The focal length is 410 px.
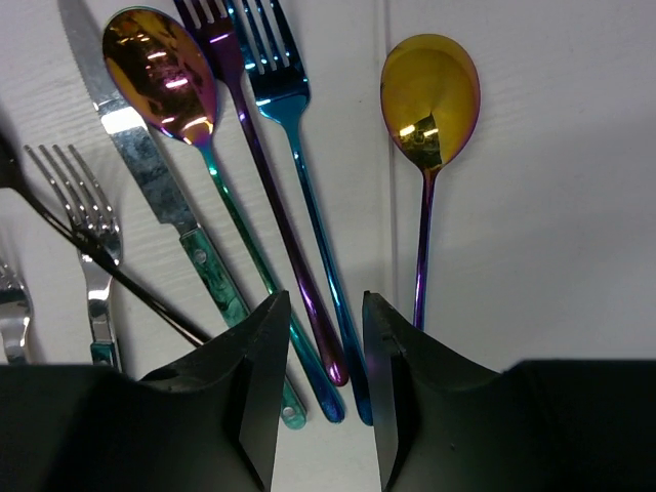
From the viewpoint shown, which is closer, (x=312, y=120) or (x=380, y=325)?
(x=380, y=325)

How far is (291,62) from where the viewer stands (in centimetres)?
16.6

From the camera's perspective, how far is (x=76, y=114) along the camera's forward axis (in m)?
0.180

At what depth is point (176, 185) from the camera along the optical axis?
0.183 meters

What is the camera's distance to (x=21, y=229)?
196 mm

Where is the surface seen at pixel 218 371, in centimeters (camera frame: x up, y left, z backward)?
(-2.4, 2.0, -7.5)

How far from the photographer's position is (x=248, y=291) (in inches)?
7.73

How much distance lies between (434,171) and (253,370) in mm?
115

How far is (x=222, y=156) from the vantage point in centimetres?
18.0

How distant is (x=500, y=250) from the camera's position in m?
0.183

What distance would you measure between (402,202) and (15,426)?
0.538 ft

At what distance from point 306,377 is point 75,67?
0.591 feet

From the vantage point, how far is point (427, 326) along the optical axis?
0.640ft

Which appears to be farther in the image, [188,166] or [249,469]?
[188,166]

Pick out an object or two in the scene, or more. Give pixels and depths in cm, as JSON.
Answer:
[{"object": "gold-bowled spoon", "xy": [429, 91], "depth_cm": 15.3}, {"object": "purple fork", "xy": [263, 174], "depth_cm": 17.8}, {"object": "iridescent spoon", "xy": [159, 71], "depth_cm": 15.4}, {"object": "silver fork", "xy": [91, 236], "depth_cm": 19.3}, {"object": "blue fork", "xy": [308, 185], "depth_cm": 17.8}, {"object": "teal-handled knife", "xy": [155, 175], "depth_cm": 18.3}]

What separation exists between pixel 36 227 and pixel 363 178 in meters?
0.161

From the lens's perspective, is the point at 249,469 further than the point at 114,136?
No

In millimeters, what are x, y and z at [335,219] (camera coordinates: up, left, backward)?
(11, -5, -184)
